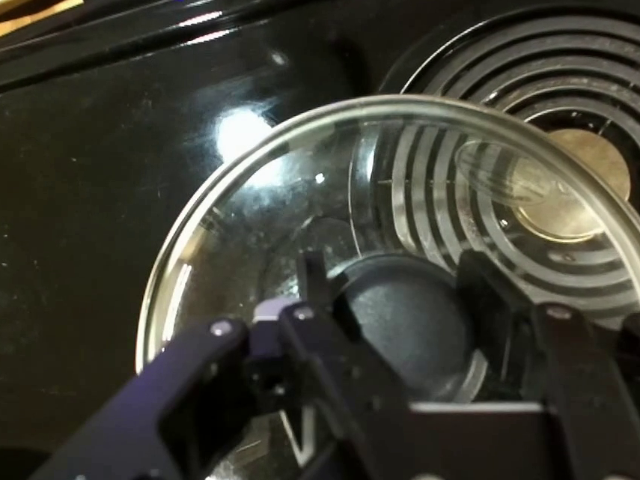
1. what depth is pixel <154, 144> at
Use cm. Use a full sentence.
Pixel <154, 144> is at a depth of 33.9 centimetres.
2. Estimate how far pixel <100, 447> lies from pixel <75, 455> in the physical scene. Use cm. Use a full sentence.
Between pixel <75, 455> and pixel <100, 447>, the distance is 0.4 centimetres.
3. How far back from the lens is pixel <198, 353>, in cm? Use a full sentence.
Along the camera's viewing axis, pixel <198, 353> is 10.7 centimetres out.
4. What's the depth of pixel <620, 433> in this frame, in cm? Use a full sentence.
Along the camera's viewing axis, pixel <620, 433> is 8.0 centimetres out.
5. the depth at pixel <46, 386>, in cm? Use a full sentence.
The camera is separated from pixel <46, 386> by 33.0 centimetres.
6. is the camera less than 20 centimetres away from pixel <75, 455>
yes
